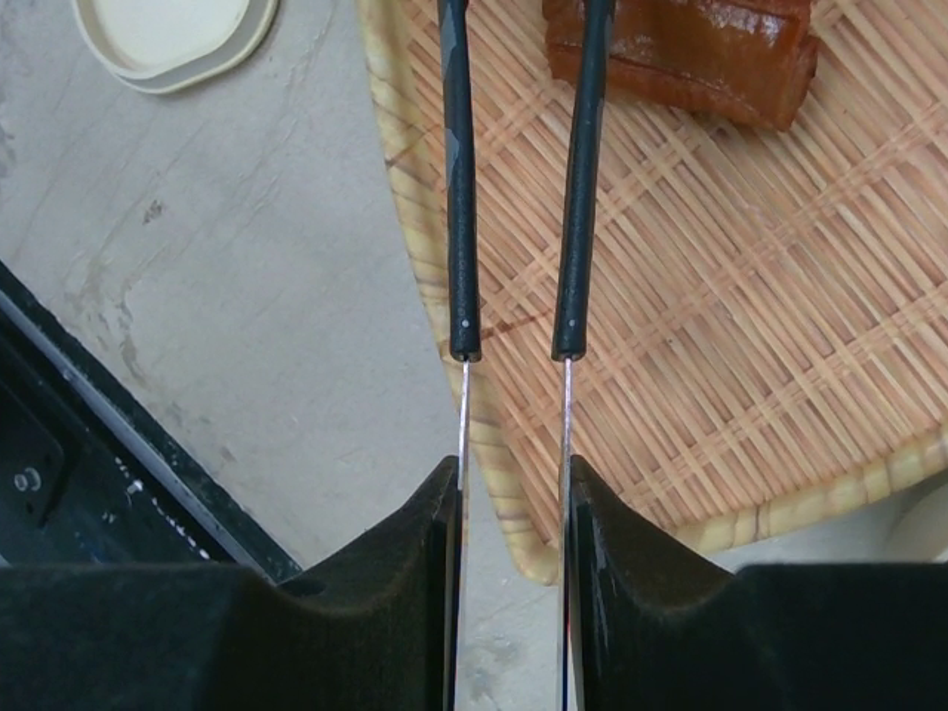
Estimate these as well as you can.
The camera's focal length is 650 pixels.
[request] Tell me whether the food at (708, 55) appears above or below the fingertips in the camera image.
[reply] above
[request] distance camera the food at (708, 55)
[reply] 16.5 centimetres
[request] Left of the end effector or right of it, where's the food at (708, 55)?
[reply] right
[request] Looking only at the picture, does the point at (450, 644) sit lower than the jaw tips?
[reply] yes
